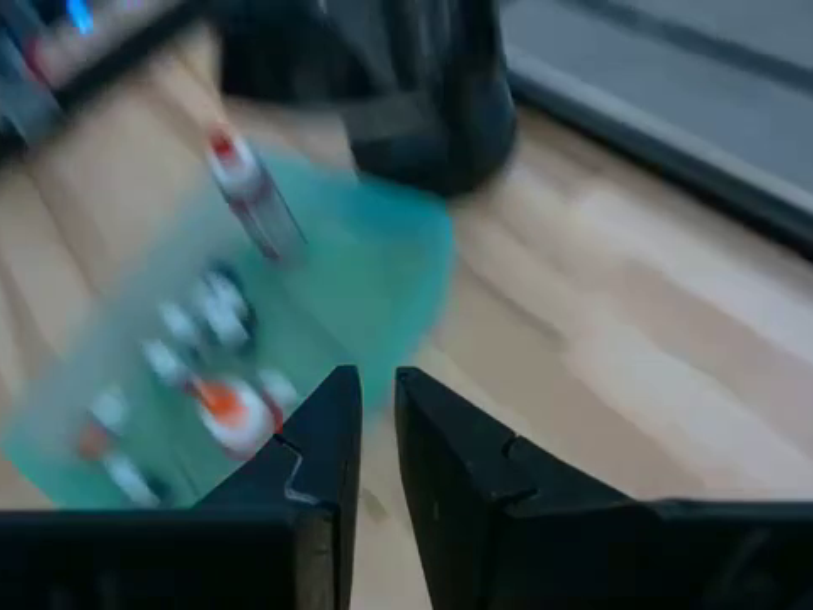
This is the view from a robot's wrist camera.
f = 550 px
Question: Assess: is the bottle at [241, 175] narrow enough for a finger spread of 2.1 centimeters?
(A) No
(B) Yes
Answer: (A)

Question: Quick one: in the image, is the bottle down or up from the teal tray at [349, 304]?
(A) down
(B) up
Answer: (B)

